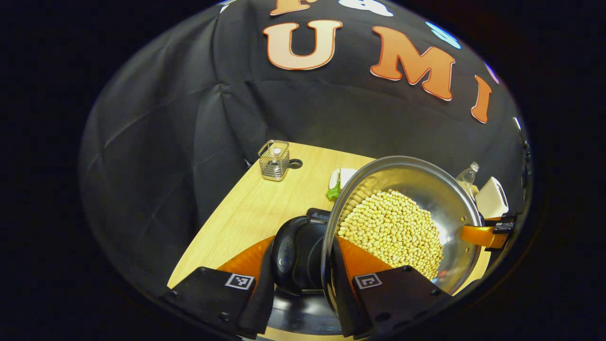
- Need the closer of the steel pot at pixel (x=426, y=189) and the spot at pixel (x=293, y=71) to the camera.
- Looks like the steel pot at pixel (x=426, y=189).
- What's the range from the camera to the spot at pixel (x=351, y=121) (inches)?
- The camera is 27.8 inches from the spot at pixel (x=351, y=121).
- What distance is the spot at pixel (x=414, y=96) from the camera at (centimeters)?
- 45.5 centimeters.
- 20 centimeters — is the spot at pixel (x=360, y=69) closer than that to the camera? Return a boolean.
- False
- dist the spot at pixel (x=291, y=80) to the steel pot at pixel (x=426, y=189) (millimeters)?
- The distance is about 786 millimeters.
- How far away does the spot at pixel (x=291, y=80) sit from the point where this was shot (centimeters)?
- 65.3 centimeters.
